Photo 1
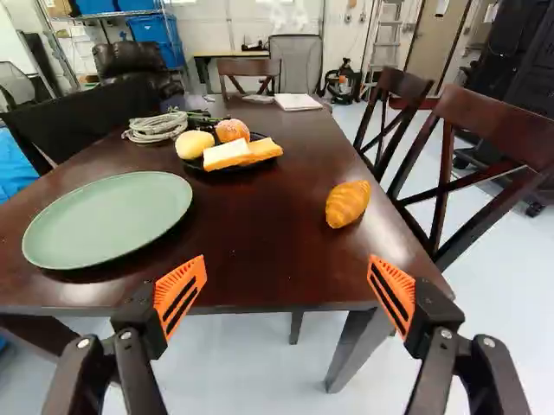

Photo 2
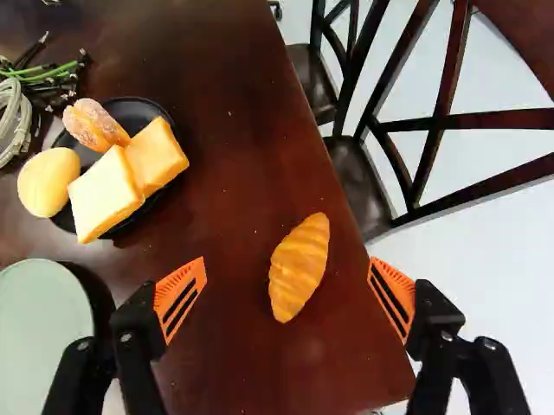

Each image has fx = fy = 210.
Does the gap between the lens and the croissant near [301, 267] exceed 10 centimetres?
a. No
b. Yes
b
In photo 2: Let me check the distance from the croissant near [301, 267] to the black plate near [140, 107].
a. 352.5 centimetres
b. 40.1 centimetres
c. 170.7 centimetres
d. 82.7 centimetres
b
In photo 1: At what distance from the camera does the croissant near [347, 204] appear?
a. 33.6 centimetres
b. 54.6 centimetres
a
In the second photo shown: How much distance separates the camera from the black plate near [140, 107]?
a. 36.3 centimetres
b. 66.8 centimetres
a
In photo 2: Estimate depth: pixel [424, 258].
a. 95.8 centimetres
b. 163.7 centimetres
a
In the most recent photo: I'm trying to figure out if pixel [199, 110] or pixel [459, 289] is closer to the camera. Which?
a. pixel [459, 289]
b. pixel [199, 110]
b
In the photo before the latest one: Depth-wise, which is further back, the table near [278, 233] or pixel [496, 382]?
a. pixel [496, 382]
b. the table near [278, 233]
b
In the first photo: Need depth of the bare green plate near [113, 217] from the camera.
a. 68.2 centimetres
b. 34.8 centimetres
b
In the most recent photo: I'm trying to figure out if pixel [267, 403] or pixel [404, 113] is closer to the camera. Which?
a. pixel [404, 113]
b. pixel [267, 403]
b
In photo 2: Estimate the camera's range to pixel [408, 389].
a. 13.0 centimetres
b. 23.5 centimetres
b
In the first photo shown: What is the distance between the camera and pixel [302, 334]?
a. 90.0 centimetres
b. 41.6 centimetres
a
